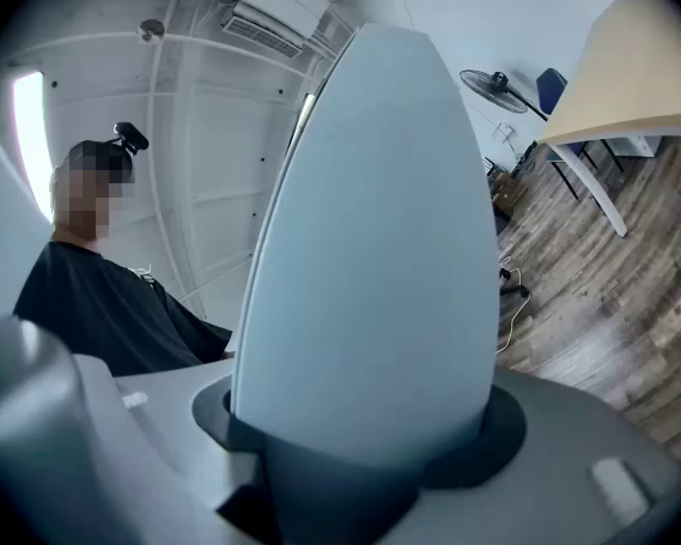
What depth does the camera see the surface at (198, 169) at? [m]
2.15

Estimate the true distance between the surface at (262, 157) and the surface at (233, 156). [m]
0.55

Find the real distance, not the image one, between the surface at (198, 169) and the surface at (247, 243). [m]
2.10

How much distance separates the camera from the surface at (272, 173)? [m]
3.13

